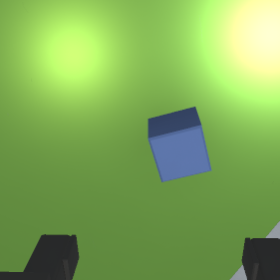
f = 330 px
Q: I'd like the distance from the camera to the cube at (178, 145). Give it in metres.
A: 0.187 m.
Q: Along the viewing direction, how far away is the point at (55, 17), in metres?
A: 0.189 m.
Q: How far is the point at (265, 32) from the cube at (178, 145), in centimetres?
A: 8.1 cm.
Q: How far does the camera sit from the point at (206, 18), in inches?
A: 7.3 in.
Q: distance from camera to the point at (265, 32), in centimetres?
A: 18.9 cm.
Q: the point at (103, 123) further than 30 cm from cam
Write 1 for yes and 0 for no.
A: 0
